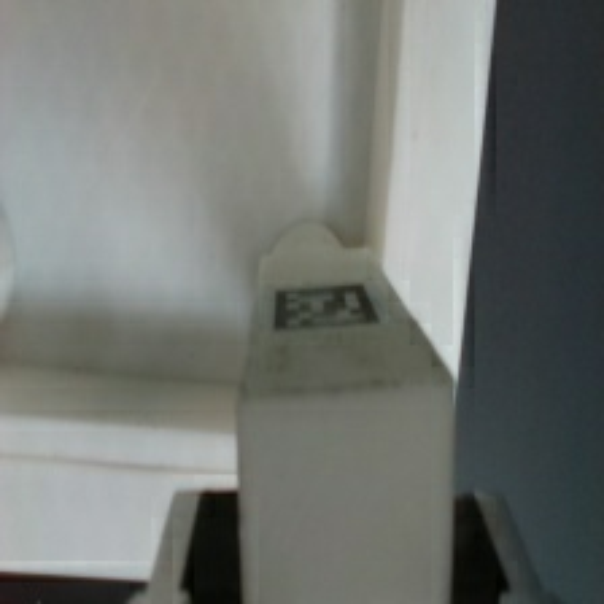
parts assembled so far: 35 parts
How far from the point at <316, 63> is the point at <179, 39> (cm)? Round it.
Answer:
Roughly 4 centimetres
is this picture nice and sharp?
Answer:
no, it's pretty soft and blurry overall.
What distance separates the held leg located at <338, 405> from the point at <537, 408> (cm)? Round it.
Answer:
Roughly 14 centimetres
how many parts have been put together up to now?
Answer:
35 parts have been assembled so far.
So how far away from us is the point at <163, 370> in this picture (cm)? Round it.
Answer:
Roughly 15 centimetres
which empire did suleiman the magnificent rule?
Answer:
he ruled the ottoman empire.
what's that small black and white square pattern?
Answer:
a printed fiducial marker
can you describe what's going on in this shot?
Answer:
a pale, blocky part with a printed marker on it sticks up from the bottom of the view, with dark gripper parts on either side. behind it are white surfaces with raised edges that meet at a corner, and a dark bluish-grey area runs down the right side.
